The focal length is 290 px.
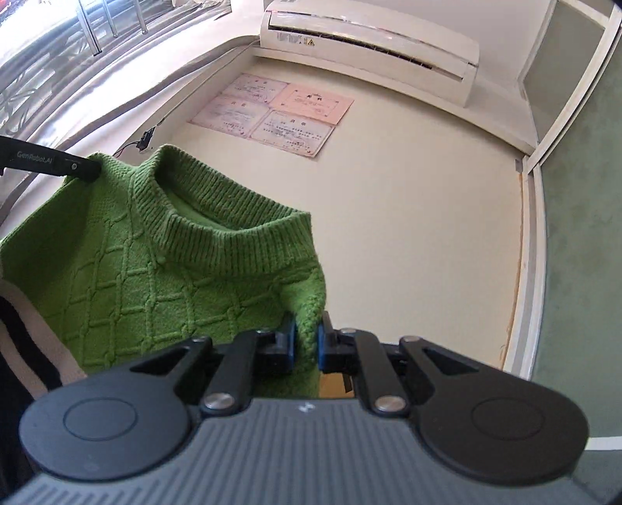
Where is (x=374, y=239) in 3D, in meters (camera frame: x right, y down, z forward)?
(0.201, -0.028, 0.788)

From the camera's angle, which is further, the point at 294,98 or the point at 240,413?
the point at 294,98

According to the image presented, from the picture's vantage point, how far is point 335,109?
1.027 meters

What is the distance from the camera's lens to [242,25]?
1.161m

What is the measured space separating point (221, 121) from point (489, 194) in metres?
1.032

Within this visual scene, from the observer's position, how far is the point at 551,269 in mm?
575

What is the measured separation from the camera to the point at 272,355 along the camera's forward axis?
0.296 feet

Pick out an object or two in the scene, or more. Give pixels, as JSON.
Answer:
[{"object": "small green knit sweater", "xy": [155, 272]}]

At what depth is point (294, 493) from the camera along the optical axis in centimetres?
3.3

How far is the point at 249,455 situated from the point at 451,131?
1217mm

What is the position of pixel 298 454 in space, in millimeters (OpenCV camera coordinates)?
(-1, 37, 42)

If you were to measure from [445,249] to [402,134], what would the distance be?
47.7 centimetres

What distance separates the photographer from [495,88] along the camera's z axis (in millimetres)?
1062

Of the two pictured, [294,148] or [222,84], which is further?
[222,84]

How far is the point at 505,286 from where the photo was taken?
0.684 meters

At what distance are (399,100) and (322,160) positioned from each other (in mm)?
491

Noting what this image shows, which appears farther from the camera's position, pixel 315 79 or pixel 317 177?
pixel 315 79

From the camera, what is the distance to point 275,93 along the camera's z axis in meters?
1.085
